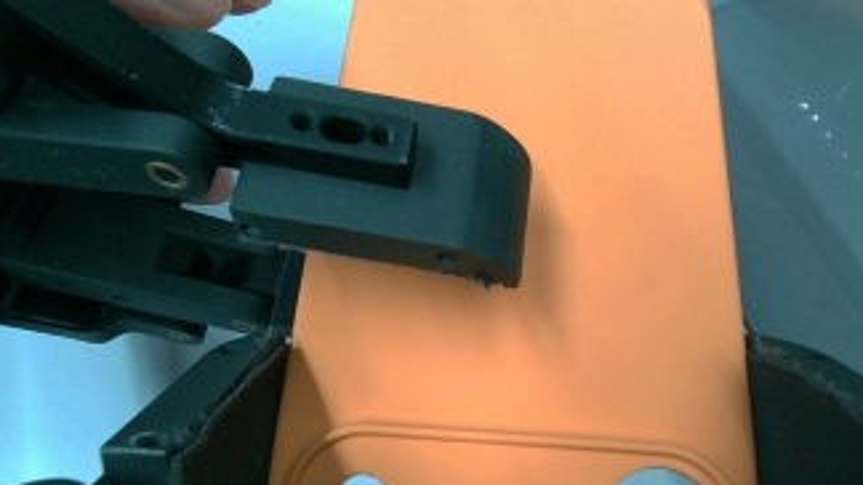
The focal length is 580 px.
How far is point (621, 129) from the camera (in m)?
0.096
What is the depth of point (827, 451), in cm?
6.7
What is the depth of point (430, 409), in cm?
8.1
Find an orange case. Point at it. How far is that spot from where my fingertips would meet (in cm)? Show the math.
Where the fingertips would meet: at (497, 353), depth ≈ 11.2 cm
Orange case: at (496, 395), depth ≈ 8.1 cm
Forward = object depth - fingertip depth = 8.1 - 11.2 = -3.1 cm
Right of the fingertips ≈ -0.3 cm
Down from the fingertips ≈ 0.4 cm
Straight-line distance = sqrt(forward^2 + right^2 + down^2) = sqrt((-3.1)^2 + (-0.3)^2 + 0.4^2) = 3.1 cm
